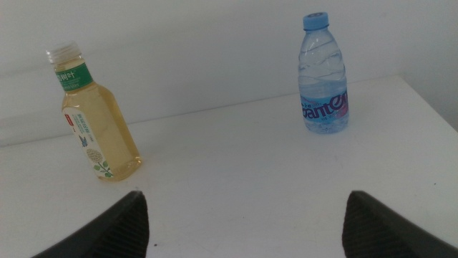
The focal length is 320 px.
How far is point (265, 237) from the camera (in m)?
0.323
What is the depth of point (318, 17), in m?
0.406
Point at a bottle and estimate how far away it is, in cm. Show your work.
Pixel: (91, 111)
Edge pixels: (68, 123), (114, 100)
Apparent span = sqrt((114 - 68)^2 + (123 - 100)^2) = 51 px
Actual span: about 6.9 cm
Depth = focal length * actual span / apparent span = 320 * 6.9 / 51 = 43.3 cm
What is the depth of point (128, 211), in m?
0.099
